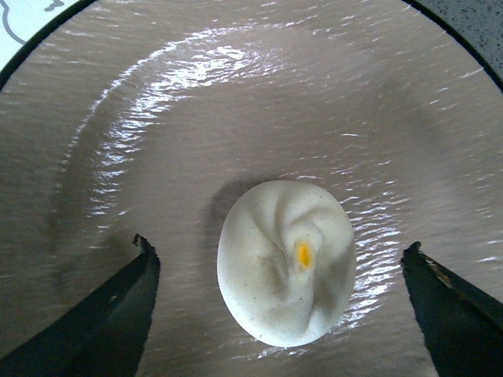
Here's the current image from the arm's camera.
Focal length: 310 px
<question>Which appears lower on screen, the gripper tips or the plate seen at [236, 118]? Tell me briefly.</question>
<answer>The gripper tips are lower in the picture.</answer>
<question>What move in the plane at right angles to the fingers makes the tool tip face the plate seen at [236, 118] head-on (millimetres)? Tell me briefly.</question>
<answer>It needs 14 millimeters to the left and 32 millimeters up.</answer>
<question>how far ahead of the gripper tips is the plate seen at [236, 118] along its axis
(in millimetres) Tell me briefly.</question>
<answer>Around 47 millimeters forward.</answer>
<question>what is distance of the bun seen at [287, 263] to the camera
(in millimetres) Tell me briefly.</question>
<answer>It's roughly 97 millimeters from the lens.</answer>
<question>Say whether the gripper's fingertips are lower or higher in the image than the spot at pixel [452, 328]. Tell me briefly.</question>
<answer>The gripper's fingertips are higher in the image.</answer>
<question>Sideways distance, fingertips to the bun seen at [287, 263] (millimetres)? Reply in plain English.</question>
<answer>2 millimeters to the right to line up with the bun seen at [287, 263].</answer>
